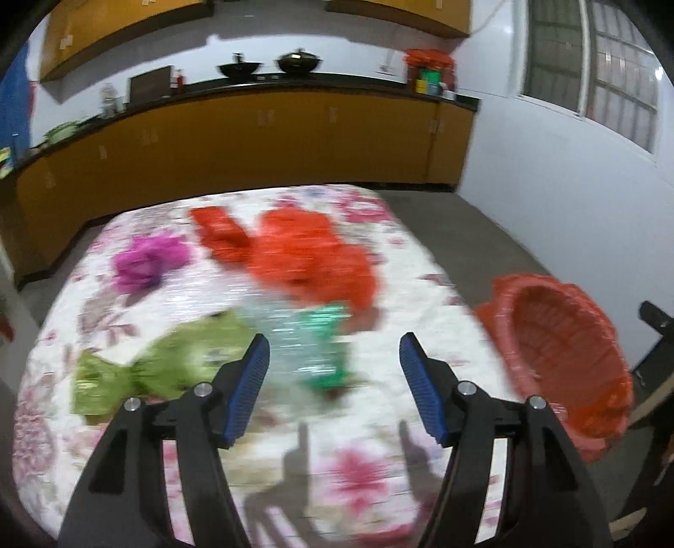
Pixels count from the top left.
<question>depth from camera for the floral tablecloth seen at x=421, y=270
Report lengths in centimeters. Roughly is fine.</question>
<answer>30 cm</answer>
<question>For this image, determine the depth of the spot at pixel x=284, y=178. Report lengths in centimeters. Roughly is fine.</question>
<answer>159 cm</answer>
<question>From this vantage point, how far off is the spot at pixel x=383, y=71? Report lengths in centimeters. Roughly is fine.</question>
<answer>166 cm</answer>
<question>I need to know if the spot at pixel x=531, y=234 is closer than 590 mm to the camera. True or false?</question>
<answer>False</answer>
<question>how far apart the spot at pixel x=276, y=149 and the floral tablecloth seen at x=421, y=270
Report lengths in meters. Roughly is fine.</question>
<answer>1.47 m</answer>
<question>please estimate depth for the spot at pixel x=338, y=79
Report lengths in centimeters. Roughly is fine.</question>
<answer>165 cm</answer>
